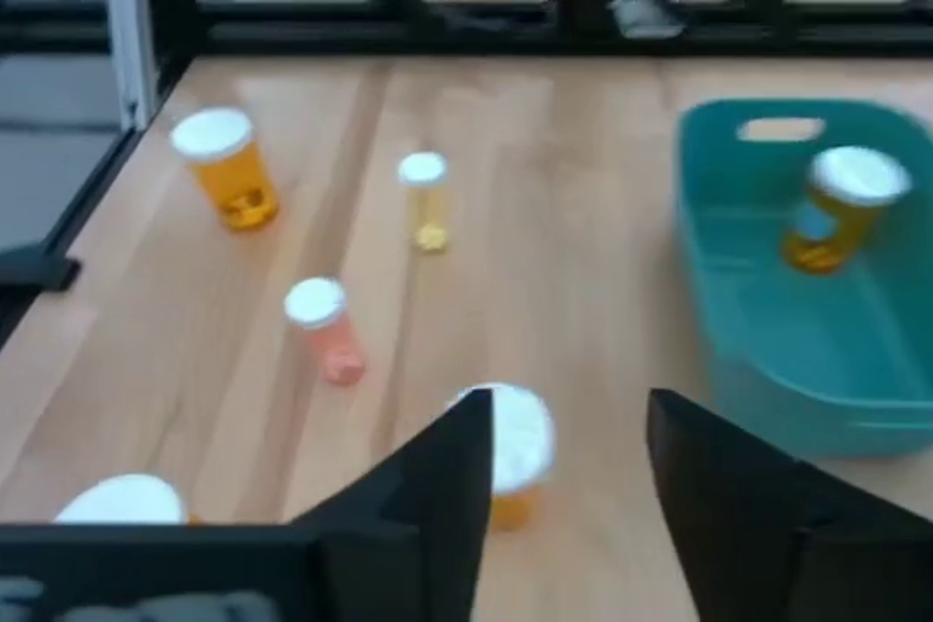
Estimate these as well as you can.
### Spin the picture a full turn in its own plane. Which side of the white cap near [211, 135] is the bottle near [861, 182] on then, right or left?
Right

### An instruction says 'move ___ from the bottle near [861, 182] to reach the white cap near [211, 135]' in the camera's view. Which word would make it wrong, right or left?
Right

